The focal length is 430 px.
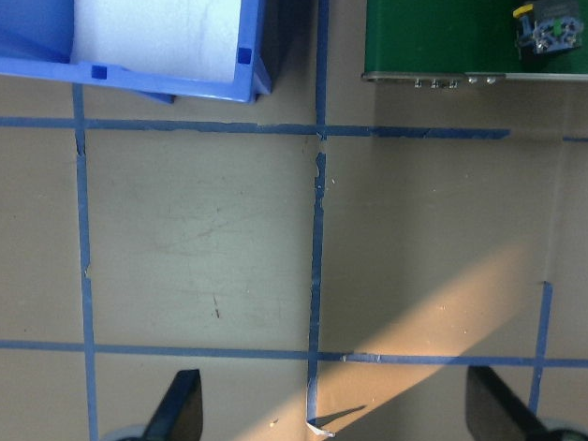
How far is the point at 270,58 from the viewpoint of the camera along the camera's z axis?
42.1 centimetres

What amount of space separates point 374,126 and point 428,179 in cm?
7.6

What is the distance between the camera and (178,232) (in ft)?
1.472

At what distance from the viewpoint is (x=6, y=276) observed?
1.508ft

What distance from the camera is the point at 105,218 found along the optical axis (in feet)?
1.470

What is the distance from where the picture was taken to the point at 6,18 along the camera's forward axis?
32.0 centimetres

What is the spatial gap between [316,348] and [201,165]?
22.7 centimetres

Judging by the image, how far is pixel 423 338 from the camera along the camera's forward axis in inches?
18.12

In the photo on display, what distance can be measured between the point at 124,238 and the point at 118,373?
0.151m

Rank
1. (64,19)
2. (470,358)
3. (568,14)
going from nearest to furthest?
(568,14) → (64,19) → (470,358)

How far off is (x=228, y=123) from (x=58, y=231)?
21.1 centimetres

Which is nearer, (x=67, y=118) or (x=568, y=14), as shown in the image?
(x=568, y=14)

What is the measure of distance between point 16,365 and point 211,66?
38.5 cm

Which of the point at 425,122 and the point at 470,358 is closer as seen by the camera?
the point at 425,122

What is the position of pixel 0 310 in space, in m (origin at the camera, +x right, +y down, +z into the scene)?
(-0.315, 0.096, 0.465)

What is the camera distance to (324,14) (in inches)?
16.30

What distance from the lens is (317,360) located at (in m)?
0.466

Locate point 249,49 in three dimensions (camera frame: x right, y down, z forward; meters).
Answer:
(-0.029, -0.112, 0.284)

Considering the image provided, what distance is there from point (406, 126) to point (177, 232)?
0.836ft

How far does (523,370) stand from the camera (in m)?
0.463

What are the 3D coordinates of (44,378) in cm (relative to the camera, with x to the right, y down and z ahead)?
(-27.4, 17.4, 47.6)

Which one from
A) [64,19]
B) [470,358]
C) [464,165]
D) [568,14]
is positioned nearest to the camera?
[568,14]

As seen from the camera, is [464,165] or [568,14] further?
[464,165]
